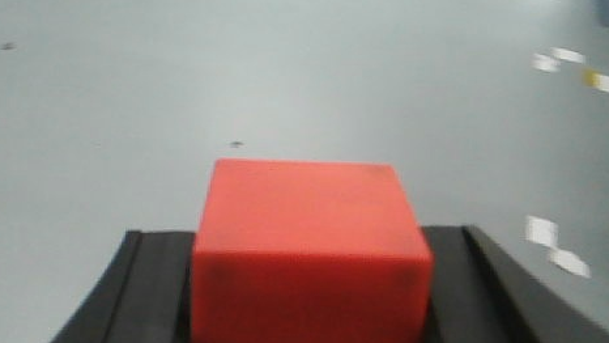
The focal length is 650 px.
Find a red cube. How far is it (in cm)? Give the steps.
Pixel: (312, 261)
Edge pixels: (192, 295), (427, 295)
Apparent span = 427 - 192 = 235 px
Real span ≈ 3.7 cm
Distance from the camera = focal length · real span / apparent span = 650 · 3.7 / 235 = 10.2 cm
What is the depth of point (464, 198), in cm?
141.2
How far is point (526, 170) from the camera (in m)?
1.47
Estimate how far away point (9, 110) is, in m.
1.59
